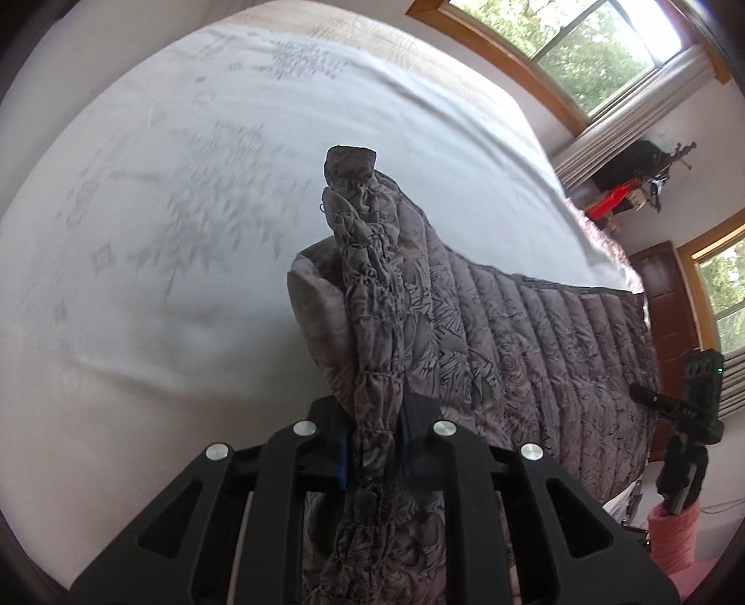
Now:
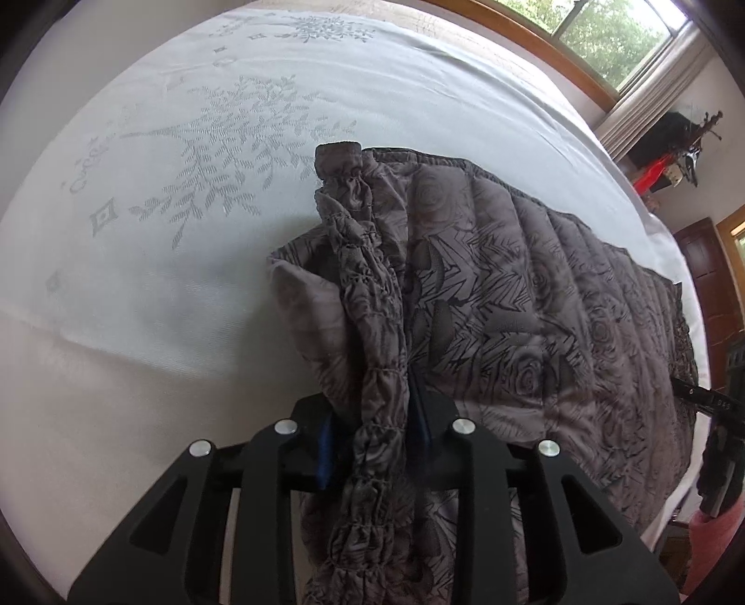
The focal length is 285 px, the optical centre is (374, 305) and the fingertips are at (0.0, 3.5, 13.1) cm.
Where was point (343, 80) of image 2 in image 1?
[305, 130]
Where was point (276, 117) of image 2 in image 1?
[244, 176]
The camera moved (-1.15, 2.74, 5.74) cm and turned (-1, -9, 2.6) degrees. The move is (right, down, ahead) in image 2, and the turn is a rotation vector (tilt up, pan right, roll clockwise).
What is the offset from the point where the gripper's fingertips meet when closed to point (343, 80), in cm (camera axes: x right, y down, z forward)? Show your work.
In image 1: (305, 130)
Lens distortion: too large to triangulate
Depth ≈ 21.2 cm
Right of the camera ≈ -3.0 cm
Down from the camera ≈ -21.9 cm
From the fingertips = (right, down, depth) - fingertips = (-3.0, -21.9, 21.2) - (0.0, 3.5, 13.1) = (-3.0, -25.4, 8.1) cm
Would the fingertips close on that exact spot? no
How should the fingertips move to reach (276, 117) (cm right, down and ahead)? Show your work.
In image 1: (244, 176)
Lens distortion: too large to triangulate
Depth ≈ 17.0 cm
Right of the camera ≈ -7.3 cm
Down from the camera ≈ -14.1 cm
From the fingertips = (right, down, depth) - fingertips = (-7.3, -14.1, 17.0) - (0.0, 3.5, 13.1) = (-7.3, -17.6, 3.9) cm
Would the fingertips close on that exact spot? no
